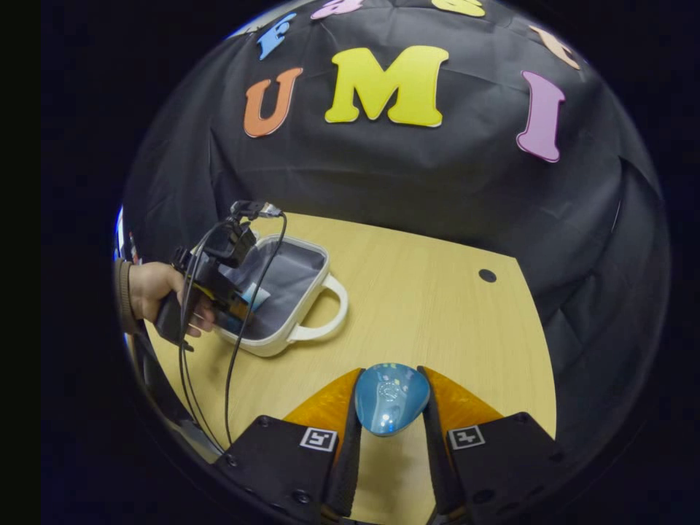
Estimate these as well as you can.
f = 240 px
Need depth of point (348, 381) from the camera. Answer in a sentence. Answer: In camera coordinates, point (348, 381) has a depth of 4.7 inches.
Which is the far one, point (587, 294) or point (484, 321)? Answer in a sentence. Answer: Checking point (587, 294) against point (484, 321), the farther from the camera turns out to be point (587, 294).
What's the 3D distance point (305, 233) to point (484, 321)? Answer in a sentence. Answer: Point (305, 233) and point (484, 321) are 21.6 inches apart.
camera to point (305, 233) distance pls
Answer in a sentence. Answer: From the lens, point (305, 233) is about 26.5 inches away.
Which of point (537, 144) and point (273, 168) is the camera farther from? Answer in a sentence. Answer: Comparing point (537, 144) with point (273, 168), the object at greater depth is point (273, 168).
Give me the range from the camera to point (450, 238). Answer in a sentence. Answer: The camera depth at point (450, 238) is 25.6 inches.
